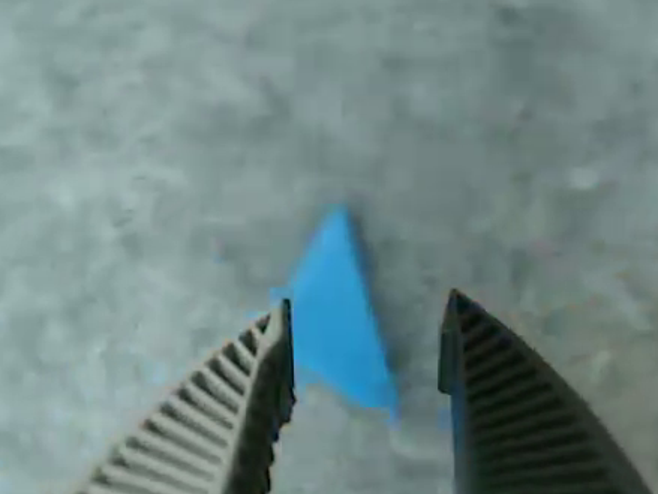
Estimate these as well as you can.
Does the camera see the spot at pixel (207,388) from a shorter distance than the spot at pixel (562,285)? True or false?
true

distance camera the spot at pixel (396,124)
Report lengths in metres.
Looks like 0.150 m.

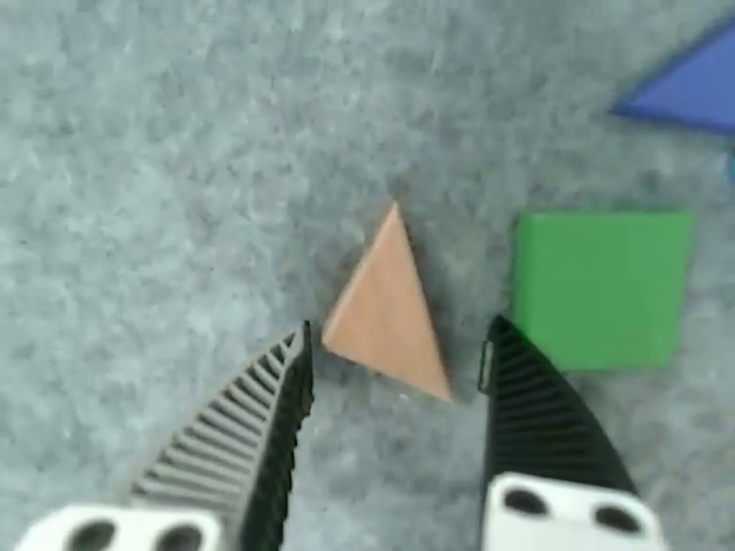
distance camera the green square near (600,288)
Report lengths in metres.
Looks like 0.112 m.

